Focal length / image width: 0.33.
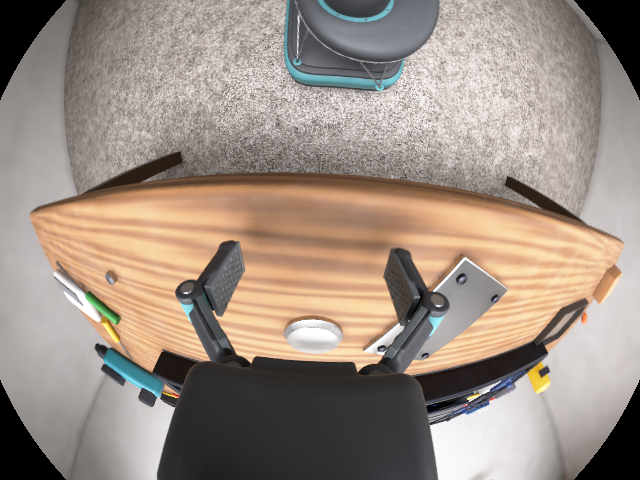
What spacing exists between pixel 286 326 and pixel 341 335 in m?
0.062

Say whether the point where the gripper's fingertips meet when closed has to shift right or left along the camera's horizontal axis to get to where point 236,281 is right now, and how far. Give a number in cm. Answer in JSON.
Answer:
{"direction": "left", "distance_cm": 4.9}

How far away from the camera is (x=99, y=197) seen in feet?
0.480

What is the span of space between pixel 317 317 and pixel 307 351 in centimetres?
6.0

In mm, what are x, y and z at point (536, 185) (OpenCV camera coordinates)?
(1361, -343, 785)

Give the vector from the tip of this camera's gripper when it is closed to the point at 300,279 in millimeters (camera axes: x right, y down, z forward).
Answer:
(-13, 22, 47)

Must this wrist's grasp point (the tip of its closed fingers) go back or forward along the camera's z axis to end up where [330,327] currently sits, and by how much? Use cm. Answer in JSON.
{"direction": "forward", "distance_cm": 7.4}

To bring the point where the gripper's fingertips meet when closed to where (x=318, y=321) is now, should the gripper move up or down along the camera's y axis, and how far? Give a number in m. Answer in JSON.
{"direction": "down", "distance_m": 0.071}

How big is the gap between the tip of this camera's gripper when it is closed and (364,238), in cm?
4.6

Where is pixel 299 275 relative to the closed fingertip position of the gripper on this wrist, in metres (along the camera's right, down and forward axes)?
(-0.014, 0.018, 0.044)

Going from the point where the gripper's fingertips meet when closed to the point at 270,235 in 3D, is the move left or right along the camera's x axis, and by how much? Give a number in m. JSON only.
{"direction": "left", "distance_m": 0.034}

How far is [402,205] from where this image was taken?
0.144m

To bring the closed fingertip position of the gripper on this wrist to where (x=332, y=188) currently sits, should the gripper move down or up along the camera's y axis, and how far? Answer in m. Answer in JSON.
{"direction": "up", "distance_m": 0.049}

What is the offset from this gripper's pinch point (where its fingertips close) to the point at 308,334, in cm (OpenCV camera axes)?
(-0.8, 8.8, 7.2)

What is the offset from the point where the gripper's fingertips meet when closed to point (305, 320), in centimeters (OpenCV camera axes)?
(-1.1, 7.0, 7.0)

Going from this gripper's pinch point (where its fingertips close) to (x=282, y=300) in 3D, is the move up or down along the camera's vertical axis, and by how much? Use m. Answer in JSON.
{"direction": "down", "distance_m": 0.047}

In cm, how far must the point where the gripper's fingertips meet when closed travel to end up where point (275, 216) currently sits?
4.4

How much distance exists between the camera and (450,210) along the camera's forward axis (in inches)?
5.64

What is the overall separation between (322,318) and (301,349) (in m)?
0.058

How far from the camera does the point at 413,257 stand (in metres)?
0.167
